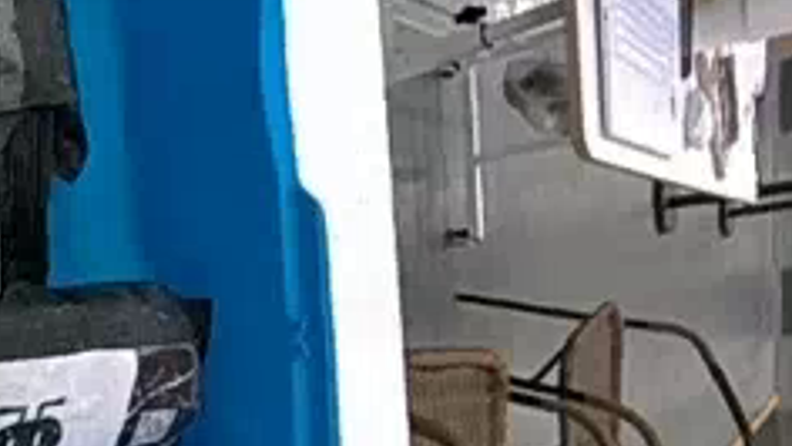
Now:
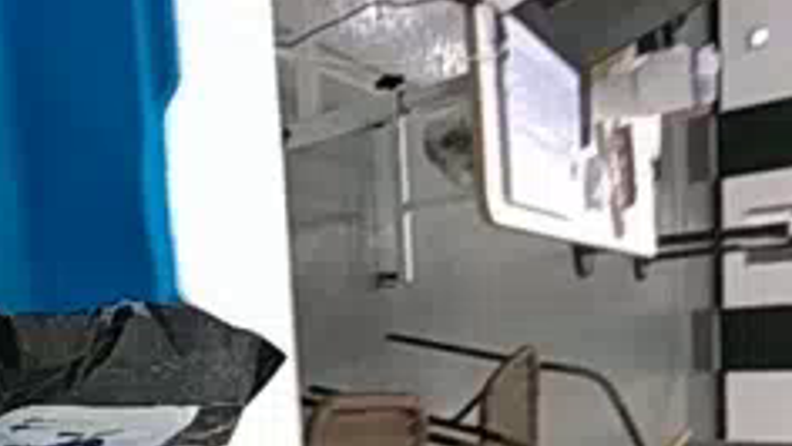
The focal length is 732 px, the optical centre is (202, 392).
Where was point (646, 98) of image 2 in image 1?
[754, 24]
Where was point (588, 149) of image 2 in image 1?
[688, 81]
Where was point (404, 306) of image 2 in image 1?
[475, 265]
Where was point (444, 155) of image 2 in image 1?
[525, 97]
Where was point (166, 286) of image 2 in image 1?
[287, 183]
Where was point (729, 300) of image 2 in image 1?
out of view
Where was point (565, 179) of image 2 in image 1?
[664, 113]
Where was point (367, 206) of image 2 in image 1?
[435, 161]
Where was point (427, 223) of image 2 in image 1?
[499, 177]
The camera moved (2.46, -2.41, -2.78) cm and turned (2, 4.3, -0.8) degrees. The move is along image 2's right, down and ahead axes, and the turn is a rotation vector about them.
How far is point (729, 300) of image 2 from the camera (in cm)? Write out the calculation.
In image 1: out of view, so can't triangulate
Depth by eye ≈ 819.0 cm
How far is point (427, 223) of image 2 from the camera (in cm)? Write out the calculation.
In image 1: (499, 177)
Lens distortion: small
With the camera's turn undone = (499, 177) rotated by (-2, -4.3, 0.8) degrees = (437, 213)
Parallax in x = 437 − 427 = 10 px
Pixels from centre = 437 − 202 = 235 px
Depth = (focal length × move right − pixels from centre × move ahead) / parallax = (732 × 2.46 − 235 × (-2.78)) / 10 = (1800.72 − (-653.3)) / 10 = 2454.02 / 10 = 245.4 cm
